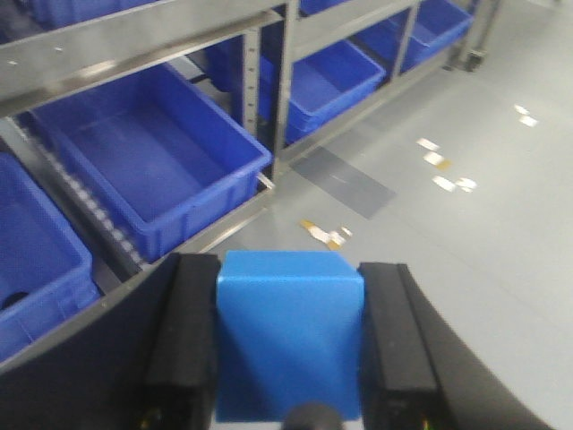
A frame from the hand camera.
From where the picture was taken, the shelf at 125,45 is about 0.698 m away.
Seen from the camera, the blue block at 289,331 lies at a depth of 0.108 m.
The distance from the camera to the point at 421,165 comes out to 1.668 m.
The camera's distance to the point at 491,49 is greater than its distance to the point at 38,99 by 1.701 m.
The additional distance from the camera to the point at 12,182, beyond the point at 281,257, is 0.836 m.
